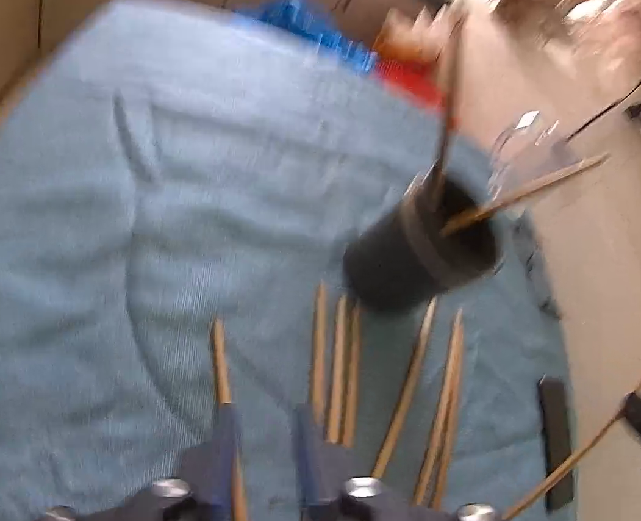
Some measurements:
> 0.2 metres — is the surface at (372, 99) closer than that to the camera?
No.
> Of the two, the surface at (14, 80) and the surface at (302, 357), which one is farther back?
The surface at (14, 80).
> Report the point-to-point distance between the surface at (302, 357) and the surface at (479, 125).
0.922 metres.
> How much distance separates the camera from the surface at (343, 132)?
0.393 metres.
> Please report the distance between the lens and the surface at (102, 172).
0.230 metres.
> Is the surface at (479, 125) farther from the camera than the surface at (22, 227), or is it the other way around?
The surface at (479, 125).
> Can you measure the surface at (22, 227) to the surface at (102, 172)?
0.070 metres.
